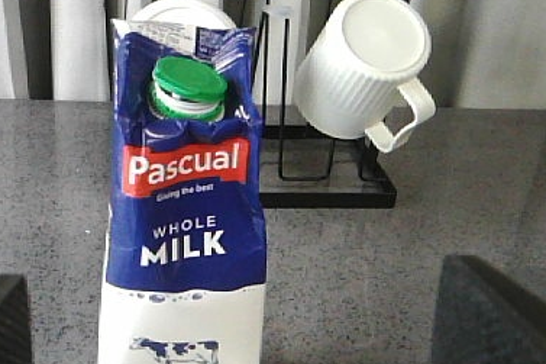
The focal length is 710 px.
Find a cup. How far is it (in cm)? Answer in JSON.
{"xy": [365, 61], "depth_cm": 49.6}
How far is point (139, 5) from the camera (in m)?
0.677
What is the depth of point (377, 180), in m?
0.599
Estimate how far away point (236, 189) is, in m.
0.293
